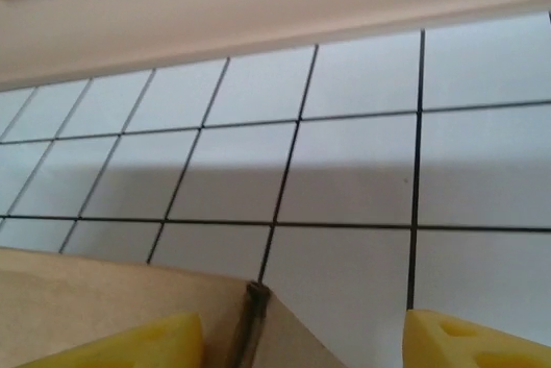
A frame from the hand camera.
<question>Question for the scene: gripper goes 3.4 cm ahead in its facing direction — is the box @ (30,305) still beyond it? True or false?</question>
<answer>false</answer>
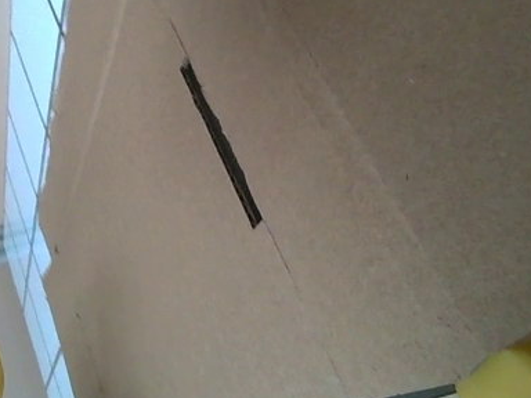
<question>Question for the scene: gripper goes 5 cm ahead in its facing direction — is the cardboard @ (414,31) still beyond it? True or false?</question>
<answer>false</answer>
